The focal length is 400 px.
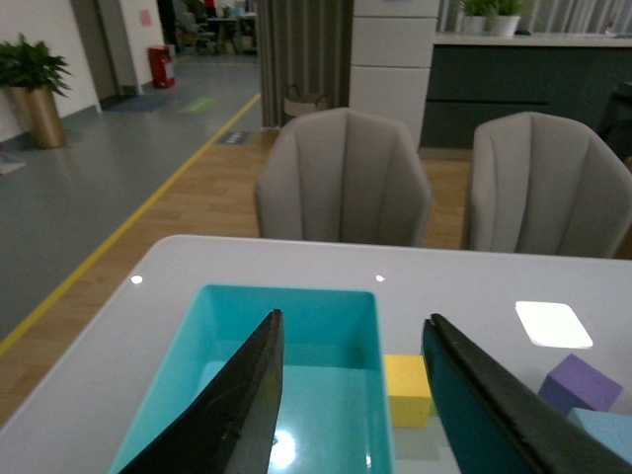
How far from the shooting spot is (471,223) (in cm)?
94.2

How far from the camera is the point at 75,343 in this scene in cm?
56.8

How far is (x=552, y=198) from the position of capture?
0.937 metres

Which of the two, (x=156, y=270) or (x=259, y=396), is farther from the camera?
(x=156, y=270)

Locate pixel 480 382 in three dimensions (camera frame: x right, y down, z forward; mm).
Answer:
(31, 26, 73)

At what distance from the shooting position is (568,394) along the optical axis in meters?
0.433

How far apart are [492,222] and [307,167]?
17.97 inches

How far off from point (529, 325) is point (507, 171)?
0.446 meters

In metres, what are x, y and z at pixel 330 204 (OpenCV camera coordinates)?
(0.036, -0.091, 0.961)

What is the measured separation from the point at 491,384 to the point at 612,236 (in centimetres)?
108.5

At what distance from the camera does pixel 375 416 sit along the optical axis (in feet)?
1.347

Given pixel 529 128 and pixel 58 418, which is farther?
pixel 529 128

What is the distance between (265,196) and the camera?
0.925m

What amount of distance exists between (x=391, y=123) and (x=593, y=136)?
482 mm

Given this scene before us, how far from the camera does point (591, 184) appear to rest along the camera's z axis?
91.9 cm

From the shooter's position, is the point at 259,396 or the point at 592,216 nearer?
the point at 259,396

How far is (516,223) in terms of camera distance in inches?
37.55

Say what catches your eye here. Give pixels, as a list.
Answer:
- turquoise bin [295, 302]
